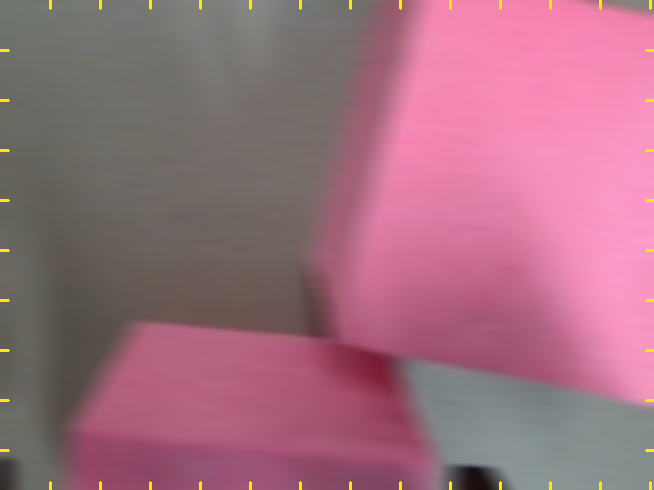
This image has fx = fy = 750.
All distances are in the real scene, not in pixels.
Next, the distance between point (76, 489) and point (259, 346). About 5.8 cm
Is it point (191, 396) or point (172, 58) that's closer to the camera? Point (191, 396)
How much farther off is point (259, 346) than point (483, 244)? About 5.1 cm
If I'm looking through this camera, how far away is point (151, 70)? About 16.5 cm
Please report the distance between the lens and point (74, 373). About 17.7 cm
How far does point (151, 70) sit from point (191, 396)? About 7.4 cm
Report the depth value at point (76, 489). About 12.0 cm
